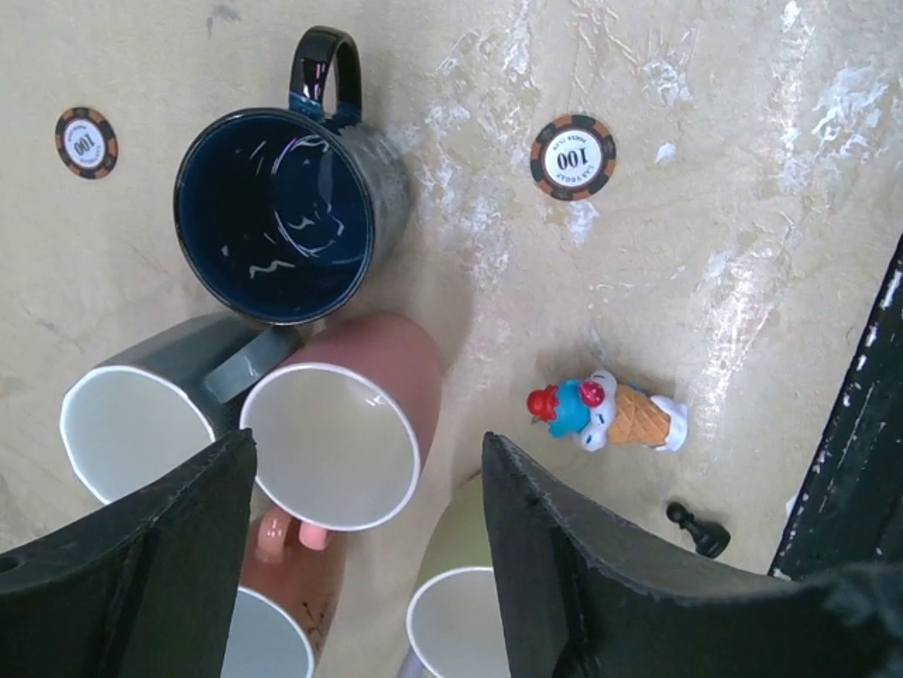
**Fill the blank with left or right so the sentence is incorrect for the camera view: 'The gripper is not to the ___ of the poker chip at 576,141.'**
Left

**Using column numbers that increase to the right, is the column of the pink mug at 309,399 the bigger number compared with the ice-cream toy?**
No

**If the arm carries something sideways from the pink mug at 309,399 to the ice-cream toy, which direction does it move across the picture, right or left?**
Right

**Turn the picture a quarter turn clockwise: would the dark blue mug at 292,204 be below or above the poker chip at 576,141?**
Above

